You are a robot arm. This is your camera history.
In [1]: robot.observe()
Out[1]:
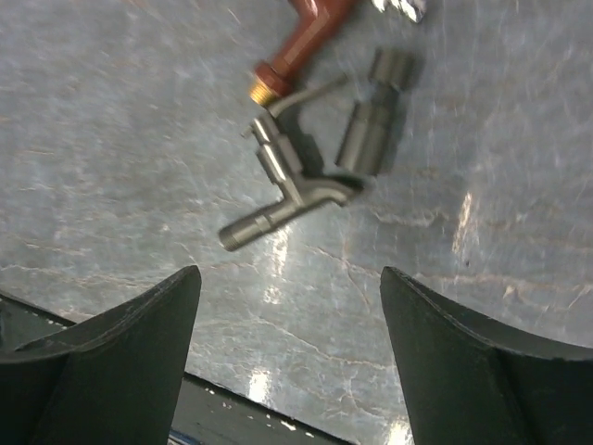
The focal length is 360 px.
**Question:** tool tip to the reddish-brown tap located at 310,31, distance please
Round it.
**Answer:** 15 cm.

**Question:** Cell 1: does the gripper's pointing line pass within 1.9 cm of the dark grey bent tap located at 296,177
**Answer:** No.

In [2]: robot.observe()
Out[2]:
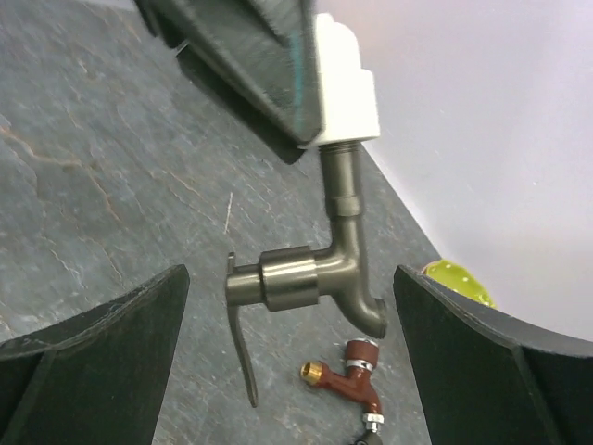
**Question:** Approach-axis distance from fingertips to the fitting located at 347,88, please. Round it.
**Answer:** 6 cm.

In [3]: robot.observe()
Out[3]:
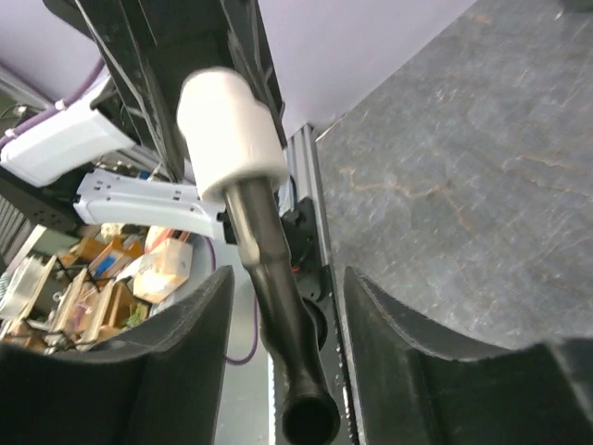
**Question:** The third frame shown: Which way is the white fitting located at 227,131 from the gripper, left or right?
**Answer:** Left.

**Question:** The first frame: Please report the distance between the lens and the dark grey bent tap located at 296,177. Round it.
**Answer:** 23 cm.

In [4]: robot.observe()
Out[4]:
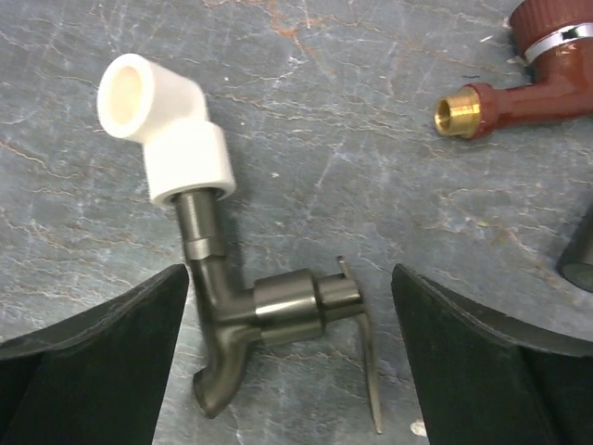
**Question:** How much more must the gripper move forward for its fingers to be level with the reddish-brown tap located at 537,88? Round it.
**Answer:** 8 cm.

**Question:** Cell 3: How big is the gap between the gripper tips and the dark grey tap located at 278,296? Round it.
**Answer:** 3 cm.

